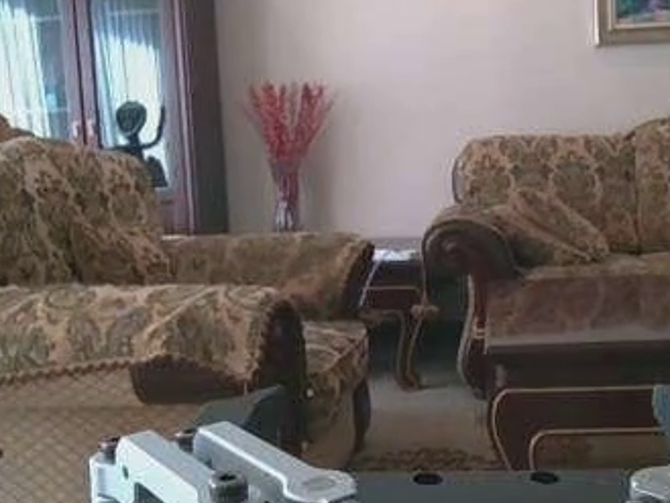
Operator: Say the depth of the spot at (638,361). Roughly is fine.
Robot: 1.6 metres
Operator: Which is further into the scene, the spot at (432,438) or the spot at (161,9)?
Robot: The spot at (161,9)
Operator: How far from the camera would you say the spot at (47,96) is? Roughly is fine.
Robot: 3.7 metres
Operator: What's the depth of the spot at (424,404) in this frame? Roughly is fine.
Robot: 2.9 metres
